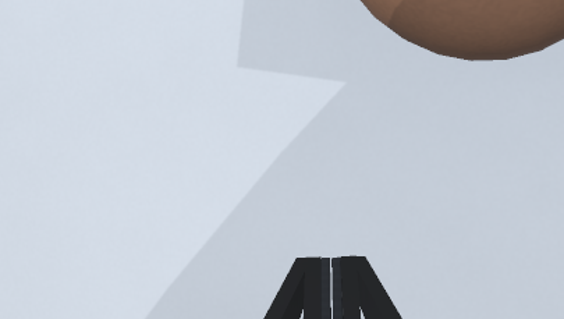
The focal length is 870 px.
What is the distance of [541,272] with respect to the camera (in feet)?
0.45

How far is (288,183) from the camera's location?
0.488 feet

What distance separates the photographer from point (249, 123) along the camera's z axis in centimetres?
15.0

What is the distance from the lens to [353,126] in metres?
0.14

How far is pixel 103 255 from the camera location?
0.16 m

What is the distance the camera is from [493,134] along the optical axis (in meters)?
0.14

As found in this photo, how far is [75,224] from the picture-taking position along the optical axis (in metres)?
0.16

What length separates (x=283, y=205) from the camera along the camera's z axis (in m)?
0.15

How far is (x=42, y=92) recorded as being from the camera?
162 millimetres
